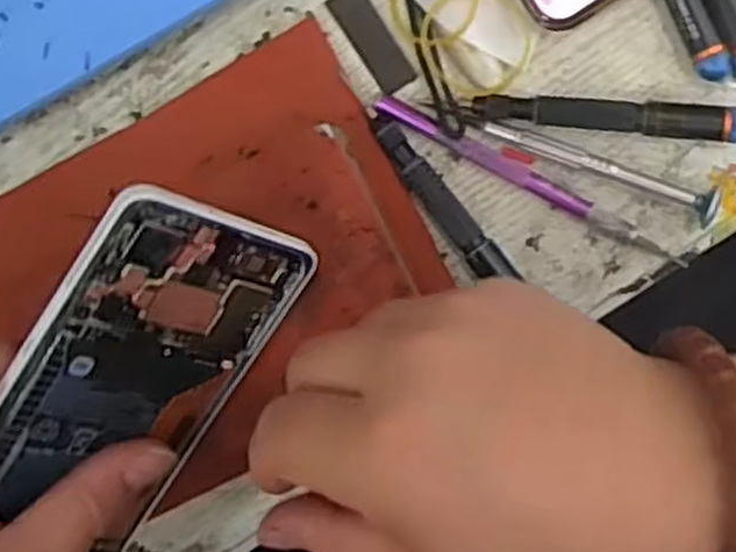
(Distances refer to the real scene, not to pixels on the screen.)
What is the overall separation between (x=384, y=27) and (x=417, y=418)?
0.184m

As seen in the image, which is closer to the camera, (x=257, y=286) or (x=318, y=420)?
(x=318, y=420)

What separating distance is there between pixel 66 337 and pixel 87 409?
3.2 cm

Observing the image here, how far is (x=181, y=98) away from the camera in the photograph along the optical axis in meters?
0.385

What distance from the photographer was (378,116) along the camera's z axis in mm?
363

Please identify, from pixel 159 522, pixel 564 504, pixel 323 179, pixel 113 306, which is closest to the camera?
pixel 564 504

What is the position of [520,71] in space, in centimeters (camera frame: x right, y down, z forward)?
(6.0, -8.1, 35.0)

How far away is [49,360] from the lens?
0.308 m

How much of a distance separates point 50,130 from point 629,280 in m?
0.250

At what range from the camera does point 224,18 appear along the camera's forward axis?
0.381 m

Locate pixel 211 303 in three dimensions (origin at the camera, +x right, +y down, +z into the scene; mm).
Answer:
(-52, 9, 322)

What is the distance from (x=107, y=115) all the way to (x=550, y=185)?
18.9cm

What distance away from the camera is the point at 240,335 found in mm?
338

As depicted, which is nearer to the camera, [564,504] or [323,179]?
[564,504]

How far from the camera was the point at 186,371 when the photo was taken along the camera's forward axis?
335 millimetres

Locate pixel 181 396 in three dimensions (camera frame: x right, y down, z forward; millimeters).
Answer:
(-64, 42, 340)

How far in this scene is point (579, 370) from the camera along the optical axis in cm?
25.2

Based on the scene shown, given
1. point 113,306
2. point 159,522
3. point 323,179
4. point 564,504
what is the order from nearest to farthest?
point 564,504
point 113,306
point 323,179
point 159,522

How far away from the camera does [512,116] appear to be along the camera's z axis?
34.8 cm

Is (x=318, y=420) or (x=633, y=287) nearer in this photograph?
(x=318, y=420)

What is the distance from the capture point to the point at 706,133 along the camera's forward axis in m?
0.328

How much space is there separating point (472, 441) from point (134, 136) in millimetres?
217
